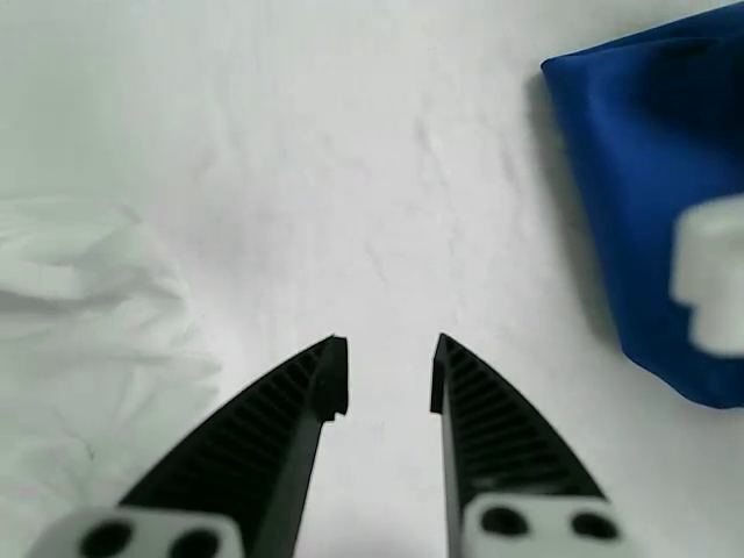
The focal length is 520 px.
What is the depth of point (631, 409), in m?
0.223
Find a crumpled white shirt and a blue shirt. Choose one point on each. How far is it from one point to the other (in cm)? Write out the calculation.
Crumpled white shirt: at (83, 337), depth ≈ 24.9 cm
Blue shirt: at (663, 173), depth ≈ 20.0 cm
Difference in the image plane ≈ 25.6 cm
Depth difference = 24.9 - 20.0 = 4.9 cm
Total distance = √(difference in the image plane² + depth difference²) = √(25.6² + 4.9²) = 26.1 cm
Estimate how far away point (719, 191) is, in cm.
20.2
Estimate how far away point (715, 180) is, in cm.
20.2
